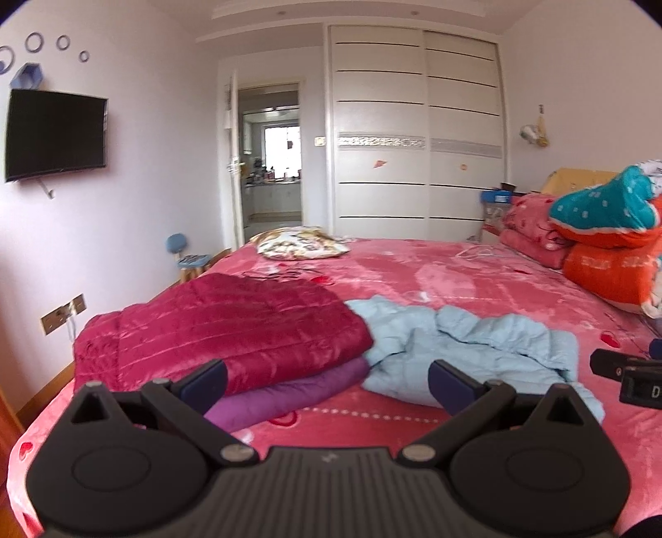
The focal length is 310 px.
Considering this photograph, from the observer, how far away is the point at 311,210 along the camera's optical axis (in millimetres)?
2767

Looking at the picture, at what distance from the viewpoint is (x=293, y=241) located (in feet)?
4.017

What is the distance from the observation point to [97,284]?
1402 millimetres

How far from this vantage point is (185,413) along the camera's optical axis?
71 mm

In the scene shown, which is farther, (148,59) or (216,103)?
(216,103)

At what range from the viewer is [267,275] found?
1048mm

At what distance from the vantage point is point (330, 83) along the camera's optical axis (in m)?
2.176

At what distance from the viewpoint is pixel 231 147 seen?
8.420ft

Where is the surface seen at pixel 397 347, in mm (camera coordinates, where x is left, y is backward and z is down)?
(-115, -516, 100)

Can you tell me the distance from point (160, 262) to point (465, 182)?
253.3 centimetres

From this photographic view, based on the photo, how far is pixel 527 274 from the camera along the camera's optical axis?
3.487 ft

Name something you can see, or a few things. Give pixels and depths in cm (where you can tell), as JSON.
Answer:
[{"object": "wall television", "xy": [56, 135]}, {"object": "open doorway", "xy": [273, 166], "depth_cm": 318.2}, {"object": "pink bed", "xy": [455, 273], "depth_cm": 106.2}, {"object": "small stool", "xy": [188, 259], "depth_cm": 224.4}, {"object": "patterned pillow", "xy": [302, 244], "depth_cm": 121.8}, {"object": "folded purple jacket", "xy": [290, 391], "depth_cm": 44.0}]

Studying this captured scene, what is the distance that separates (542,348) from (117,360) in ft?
2.363

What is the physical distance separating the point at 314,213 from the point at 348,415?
247.5 cm

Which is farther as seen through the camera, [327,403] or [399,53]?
[399,53]

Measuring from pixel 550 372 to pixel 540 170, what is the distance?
2045 mm

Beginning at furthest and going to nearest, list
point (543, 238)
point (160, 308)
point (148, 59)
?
point (148, 59), point (543, 238), point (160, 308)

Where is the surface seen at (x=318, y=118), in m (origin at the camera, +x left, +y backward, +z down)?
(0.111, -2.510, -1.562)
